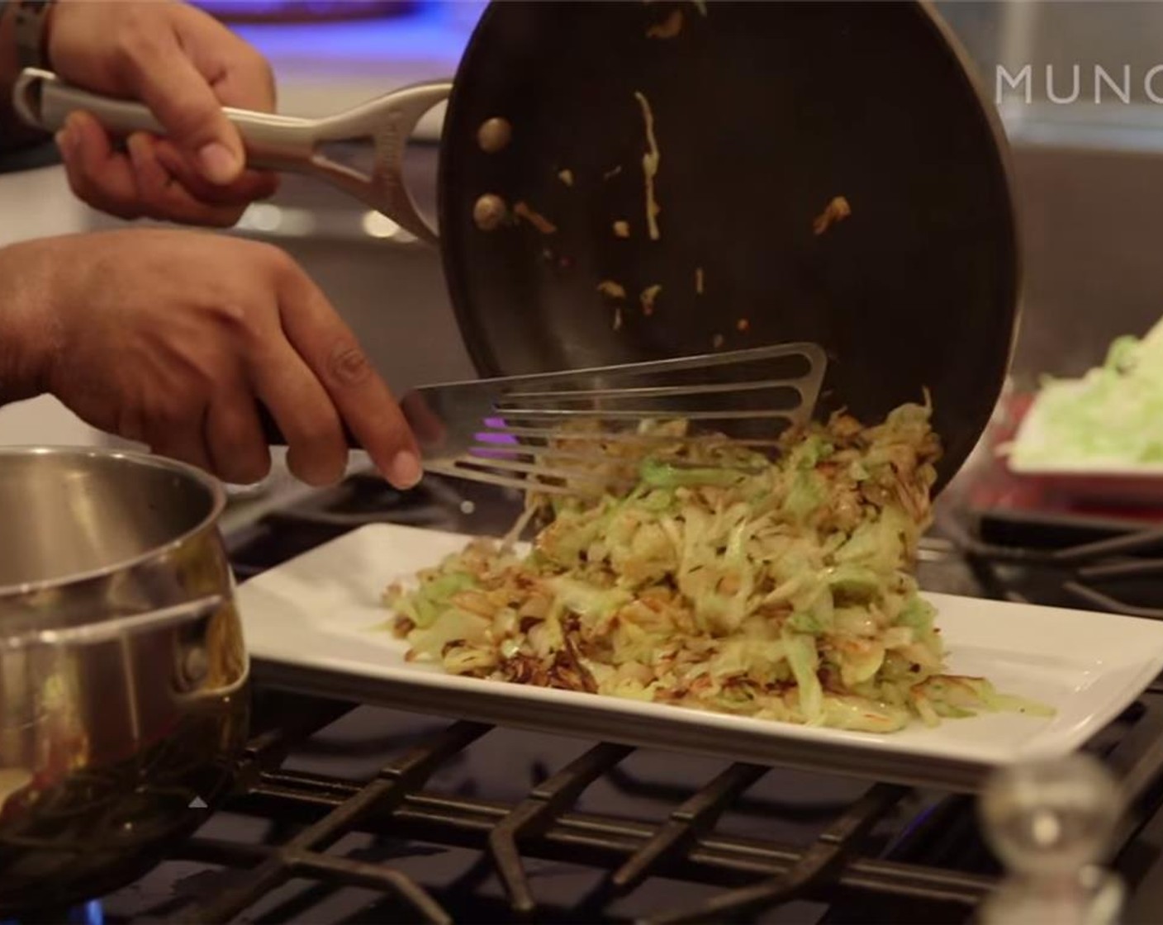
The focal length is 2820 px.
[request] Estimate the camera's range to the slotted fish spatula @ 607,413. Use m. Use a full sentence.
[reply] In camera coordinates, the slotted fish spatula @ 607,413 has a depth of 1.10 metres.
